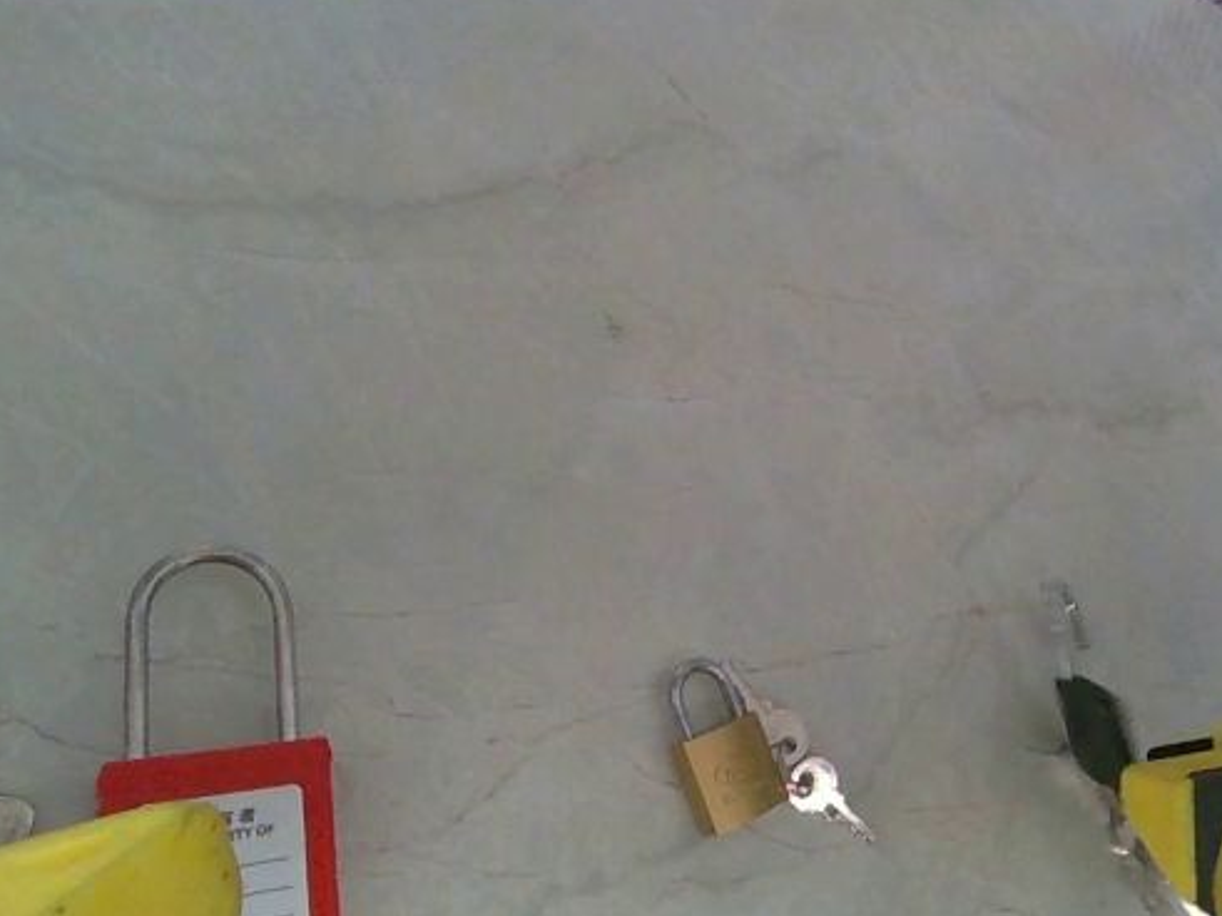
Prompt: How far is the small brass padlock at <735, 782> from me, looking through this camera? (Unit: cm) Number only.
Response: 24.5

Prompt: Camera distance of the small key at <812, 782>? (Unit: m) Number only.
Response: 0.267

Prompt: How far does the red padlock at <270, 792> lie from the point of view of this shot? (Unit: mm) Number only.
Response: 180

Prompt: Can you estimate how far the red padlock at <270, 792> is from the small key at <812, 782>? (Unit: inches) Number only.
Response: 5.6

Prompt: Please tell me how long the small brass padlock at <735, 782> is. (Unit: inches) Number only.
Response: 1.7

